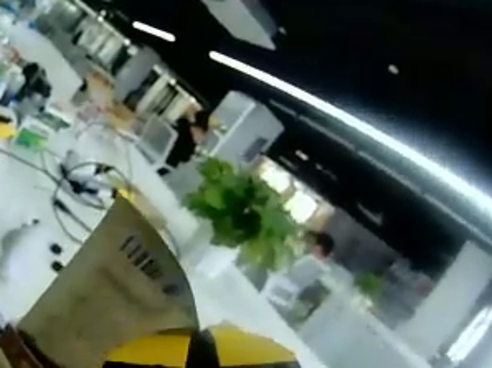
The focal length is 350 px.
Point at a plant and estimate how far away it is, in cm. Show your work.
Position in the image: (246, 215)
Opposite edges: (229, 246), (263, 181)
Size in pixels = sqrt((263 - 229)^2 + (246 - 181)^2) = 73 px
Physical size ≈ 19.0 cm
Depth = focal length * physical size / size in pixels = 350 * 19.0 / 73 = 91.1 cm
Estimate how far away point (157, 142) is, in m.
3.531
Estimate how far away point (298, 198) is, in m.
5.338
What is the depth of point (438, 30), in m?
2.074
